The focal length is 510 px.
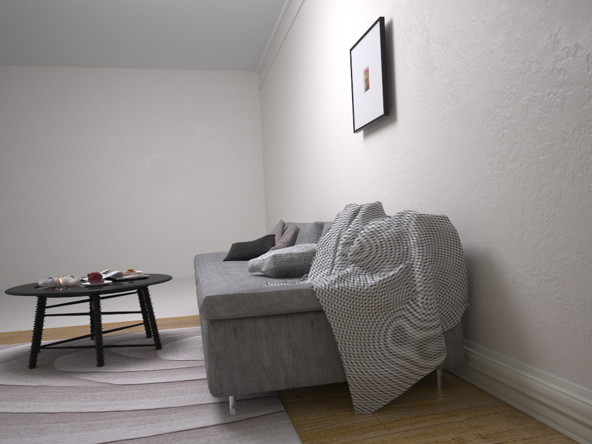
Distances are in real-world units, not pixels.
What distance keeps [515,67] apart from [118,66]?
7040mm

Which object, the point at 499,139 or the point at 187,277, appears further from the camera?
the point at 187,277

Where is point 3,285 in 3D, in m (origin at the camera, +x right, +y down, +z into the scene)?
(-4.47, 0.91, 7.32)

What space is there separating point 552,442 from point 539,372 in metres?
0.25

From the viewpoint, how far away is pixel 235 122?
26.7 feet

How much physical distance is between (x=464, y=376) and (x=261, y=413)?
0.94 m

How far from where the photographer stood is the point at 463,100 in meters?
2.25

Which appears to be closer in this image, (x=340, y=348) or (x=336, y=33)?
(x=340, y=348)

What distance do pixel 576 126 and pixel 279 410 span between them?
1.48 m

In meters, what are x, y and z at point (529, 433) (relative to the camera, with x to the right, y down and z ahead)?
(0.72, 0.71, 1.74)

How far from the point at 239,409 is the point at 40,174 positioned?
670 centimetres

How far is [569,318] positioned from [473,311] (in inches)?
23.4

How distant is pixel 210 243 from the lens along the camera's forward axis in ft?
26.3

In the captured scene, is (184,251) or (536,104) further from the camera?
(184,251)

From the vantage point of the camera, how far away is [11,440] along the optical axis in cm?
186

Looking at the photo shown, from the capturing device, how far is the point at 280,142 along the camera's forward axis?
6664 mm

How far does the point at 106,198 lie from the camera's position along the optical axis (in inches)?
302

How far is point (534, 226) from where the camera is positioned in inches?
71.9

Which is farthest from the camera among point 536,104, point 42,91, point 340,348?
point 42,91

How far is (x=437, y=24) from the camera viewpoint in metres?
2.45

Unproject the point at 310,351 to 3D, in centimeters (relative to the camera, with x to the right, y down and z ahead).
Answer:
(-2, 51, 202)

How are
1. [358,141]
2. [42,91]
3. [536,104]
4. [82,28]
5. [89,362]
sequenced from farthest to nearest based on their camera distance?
1. [42,91]
2. [82,28]
3. [358,141]
4. [89,362]
5. [536,104]

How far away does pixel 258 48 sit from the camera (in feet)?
23.5
